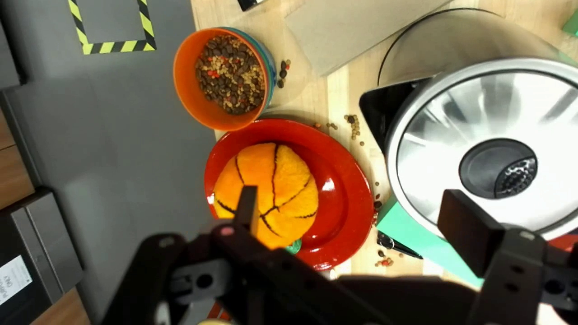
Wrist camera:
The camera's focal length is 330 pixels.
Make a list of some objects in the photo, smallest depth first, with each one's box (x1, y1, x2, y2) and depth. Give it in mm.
- silver pot with lid: [360, 9, 578, 240], 174 mm
- orange plush pumpkin: [214, 143, 318, 249], 401 mm
- orange bowl: [173, 28, 271, 131], 426 mm
- black pen: [377, 231, 423, 259], 479 mm
- red plate: [205, 119, 373, 270], 480 mm

